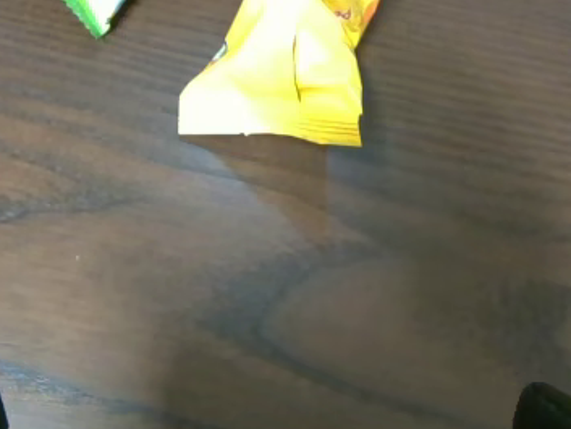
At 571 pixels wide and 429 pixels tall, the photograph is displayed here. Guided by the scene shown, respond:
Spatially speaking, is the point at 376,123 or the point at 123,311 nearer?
the point at 123,311

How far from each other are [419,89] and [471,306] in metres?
0.08

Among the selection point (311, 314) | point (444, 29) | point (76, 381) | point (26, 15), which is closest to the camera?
point (76, 381)

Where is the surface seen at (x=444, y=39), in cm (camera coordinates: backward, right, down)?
(-21.7, 6.3, -7.0)

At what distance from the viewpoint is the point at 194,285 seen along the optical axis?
163 mm

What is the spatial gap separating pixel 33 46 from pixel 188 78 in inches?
2.21

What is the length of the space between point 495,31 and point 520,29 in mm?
11

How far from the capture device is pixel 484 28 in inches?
8.81

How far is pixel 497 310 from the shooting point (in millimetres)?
179

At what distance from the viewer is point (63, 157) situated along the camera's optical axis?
0.17m

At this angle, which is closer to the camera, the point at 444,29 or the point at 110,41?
the point at 110,41

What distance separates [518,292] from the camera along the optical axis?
0.18 metres

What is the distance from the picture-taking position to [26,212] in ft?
0.53

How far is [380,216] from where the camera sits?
0.602 feet

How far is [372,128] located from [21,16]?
0.439ft

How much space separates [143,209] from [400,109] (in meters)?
0.10

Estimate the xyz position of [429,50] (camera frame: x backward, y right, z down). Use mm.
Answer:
(-214, 57, -65)

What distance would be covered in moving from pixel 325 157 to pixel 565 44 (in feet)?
0.40

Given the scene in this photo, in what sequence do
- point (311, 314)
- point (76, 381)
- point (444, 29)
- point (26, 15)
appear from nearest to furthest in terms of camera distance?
1. point (76, 381)
2. point (311, 314)
3. point (26, 15)
4. point (444, 29)

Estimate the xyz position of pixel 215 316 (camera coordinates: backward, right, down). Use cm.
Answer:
(-16.1, -2.2, 3.2)

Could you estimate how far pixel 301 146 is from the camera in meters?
0.19

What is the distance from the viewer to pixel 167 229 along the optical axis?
6.60 inches

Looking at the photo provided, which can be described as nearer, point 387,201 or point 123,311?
point 123,311
